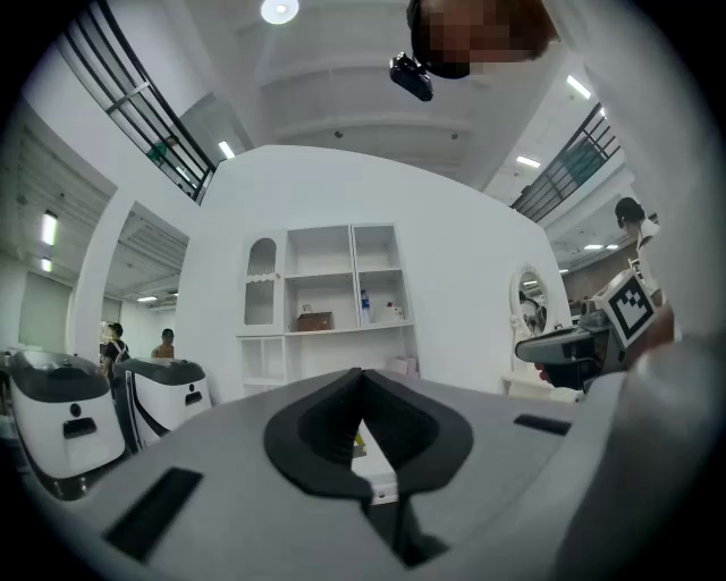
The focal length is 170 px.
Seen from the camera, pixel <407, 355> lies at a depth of 1.036 m.
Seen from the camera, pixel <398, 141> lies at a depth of 3.631 m.
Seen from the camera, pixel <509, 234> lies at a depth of 1.388 m.
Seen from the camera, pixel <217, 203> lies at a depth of 1.571 m.
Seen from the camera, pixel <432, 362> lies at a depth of 1.069 m.
